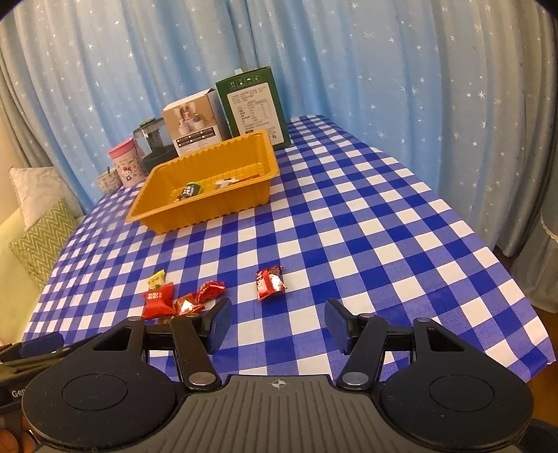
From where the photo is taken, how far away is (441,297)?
0.724ft

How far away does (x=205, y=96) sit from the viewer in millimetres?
562

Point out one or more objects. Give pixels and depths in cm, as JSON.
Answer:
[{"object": "lone red-and-silver packet", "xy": [270, 282], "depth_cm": 28.2}]

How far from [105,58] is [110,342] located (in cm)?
118.5

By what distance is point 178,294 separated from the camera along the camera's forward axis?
0.319 meters

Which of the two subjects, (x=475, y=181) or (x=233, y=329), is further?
(x=475, y=181)

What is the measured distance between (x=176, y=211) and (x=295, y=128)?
0.472m

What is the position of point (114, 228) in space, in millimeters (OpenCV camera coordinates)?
(-381, -29, 520)

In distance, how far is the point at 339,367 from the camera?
7.97 inches

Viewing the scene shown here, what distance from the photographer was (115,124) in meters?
0.912

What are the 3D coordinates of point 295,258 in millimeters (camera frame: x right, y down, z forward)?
(21, 22, 319)

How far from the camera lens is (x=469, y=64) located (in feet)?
1.796

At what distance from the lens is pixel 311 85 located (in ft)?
2.530

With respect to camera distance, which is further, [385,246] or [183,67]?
[183,67]

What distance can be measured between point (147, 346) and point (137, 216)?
373 millimetres

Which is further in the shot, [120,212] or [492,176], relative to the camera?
[492,176]

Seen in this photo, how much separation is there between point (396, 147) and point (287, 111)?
42.3cm

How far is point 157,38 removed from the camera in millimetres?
652
